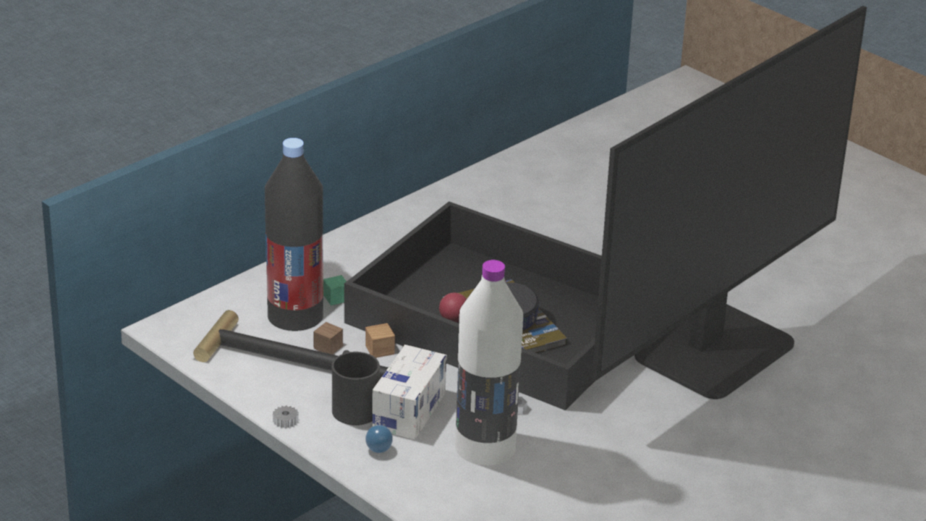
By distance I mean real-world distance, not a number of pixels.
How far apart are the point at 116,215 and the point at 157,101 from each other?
6.817 feet

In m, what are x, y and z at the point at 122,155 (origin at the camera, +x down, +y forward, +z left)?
(-0.255, 5.250, 0.830)

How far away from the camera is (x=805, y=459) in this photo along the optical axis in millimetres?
3112

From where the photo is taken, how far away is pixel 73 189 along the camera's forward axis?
11.088ft

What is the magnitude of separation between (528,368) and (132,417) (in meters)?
0.82

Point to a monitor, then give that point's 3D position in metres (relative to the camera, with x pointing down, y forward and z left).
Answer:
[723, 212], at (-0.071, 3.170, -0.383)

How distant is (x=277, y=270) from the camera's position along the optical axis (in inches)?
129.54

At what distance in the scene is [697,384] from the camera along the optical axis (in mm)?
3241

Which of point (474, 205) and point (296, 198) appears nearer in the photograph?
point (296, 198)

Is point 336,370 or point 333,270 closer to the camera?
point 336,370

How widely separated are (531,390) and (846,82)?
0.68 m

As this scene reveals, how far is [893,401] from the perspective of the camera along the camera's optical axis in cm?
323.8

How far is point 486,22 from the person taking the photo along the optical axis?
12.862 feet

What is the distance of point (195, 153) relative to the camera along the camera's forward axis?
11.539 ft

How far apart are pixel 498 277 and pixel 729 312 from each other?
1.980ft

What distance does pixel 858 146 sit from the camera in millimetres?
3891

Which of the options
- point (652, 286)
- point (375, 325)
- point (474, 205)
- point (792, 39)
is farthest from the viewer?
point (792, 39)

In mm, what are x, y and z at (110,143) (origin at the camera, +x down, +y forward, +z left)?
(-288, 5298, 868)
